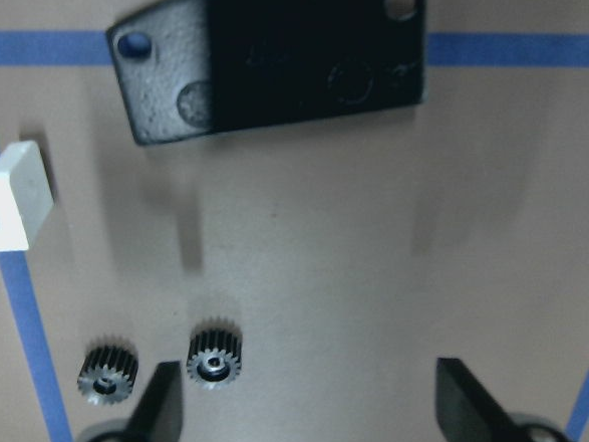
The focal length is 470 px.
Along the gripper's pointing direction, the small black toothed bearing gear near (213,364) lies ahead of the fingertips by 1.0 inches.
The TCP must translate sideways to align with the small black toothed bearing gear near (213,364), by 1.4 inches left.
